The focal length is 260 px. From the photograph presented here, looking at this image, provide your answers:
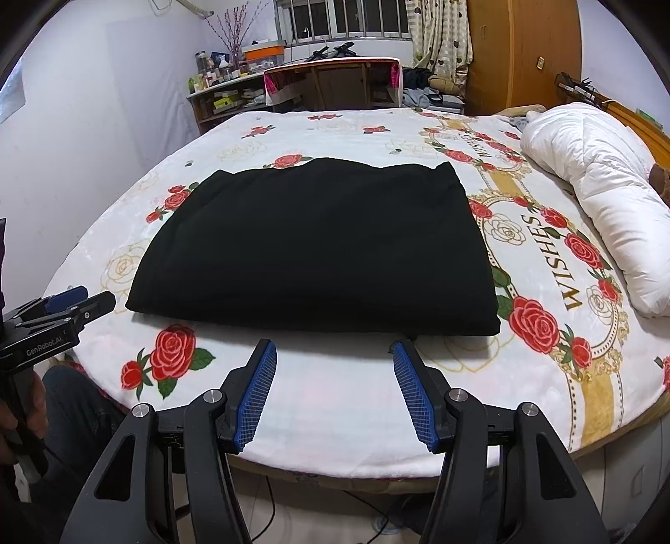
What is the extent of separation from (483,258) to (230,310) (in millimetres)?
309

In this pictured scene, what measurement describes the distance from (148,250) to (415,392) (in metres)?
0.453

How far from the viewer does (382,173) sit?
382 millimetres

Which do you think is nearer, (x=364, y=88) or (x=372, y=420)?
(x=372, y=420)

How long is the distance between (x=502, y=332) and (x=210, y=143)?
1131 millimetres

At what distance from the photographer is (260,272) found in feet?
0.924

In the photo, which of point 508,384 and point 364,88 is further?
point 364,88

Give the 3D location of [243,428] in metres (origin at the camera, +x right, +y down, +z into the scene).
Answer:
(-0.028, 0.046, 0.068)

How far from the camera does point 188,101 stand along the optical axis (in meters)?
1.430

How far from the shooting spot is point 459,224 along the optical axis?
306 mm

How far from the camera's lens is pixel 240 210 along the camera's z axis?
0.356m

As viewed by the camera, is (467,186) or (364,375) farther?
(467,186)

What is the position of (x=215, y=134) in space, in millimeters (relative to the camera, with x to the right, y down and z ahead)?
(-541, -671, 947)

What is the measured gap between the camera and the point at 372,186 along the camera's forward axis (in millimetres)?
352

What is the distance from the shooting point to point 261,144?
2.731ft

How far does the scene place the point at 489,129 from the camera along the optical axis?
0.921m

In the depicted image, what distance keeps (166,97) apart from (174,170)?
4.087 feet

